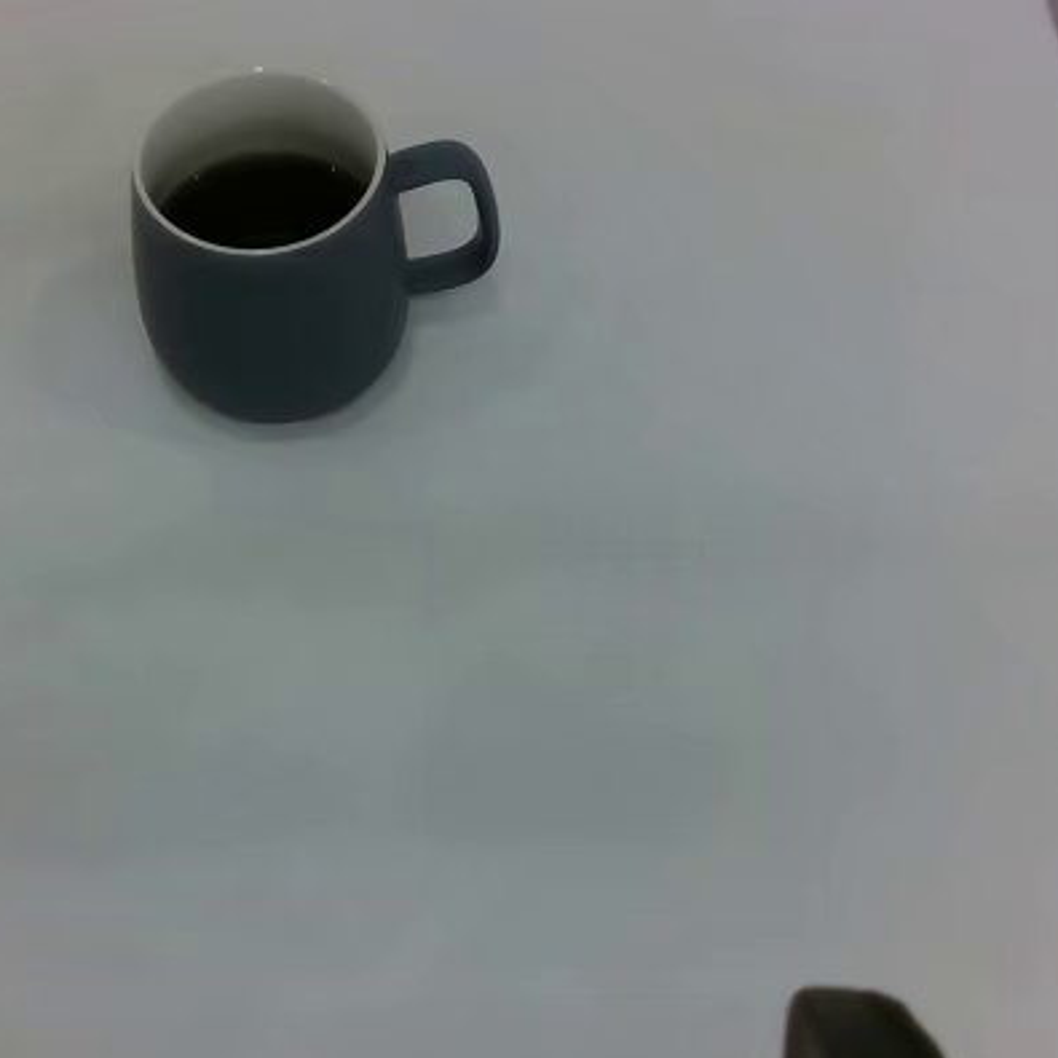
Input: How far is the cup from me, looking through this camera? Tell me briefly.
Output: From the lens, the cup is about 53.5 centimeters away.
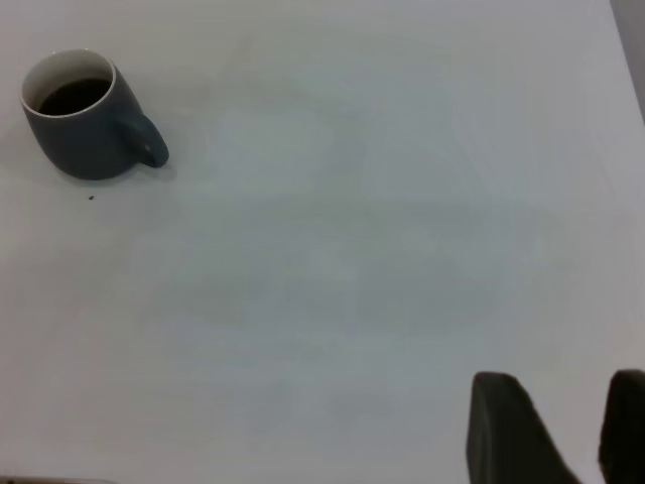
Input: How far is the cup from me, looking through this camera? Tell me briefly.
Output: From the lens, the cup is about 51.9 centimeters away.
